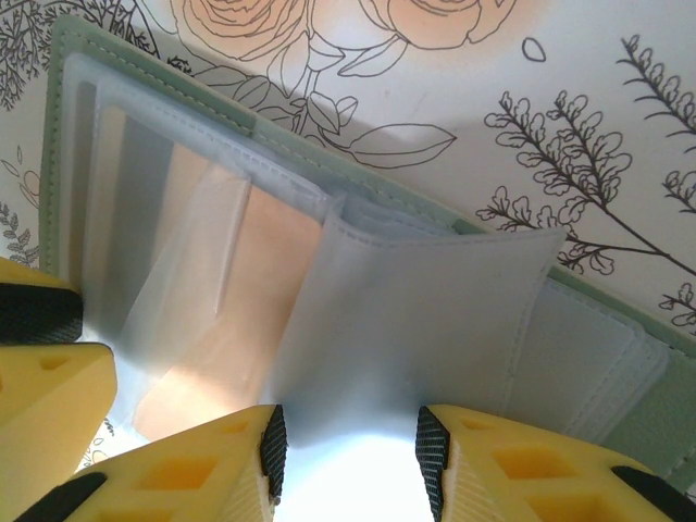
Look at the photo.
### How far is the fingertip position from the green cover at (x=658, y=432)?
That's about 5.8 centimeters.

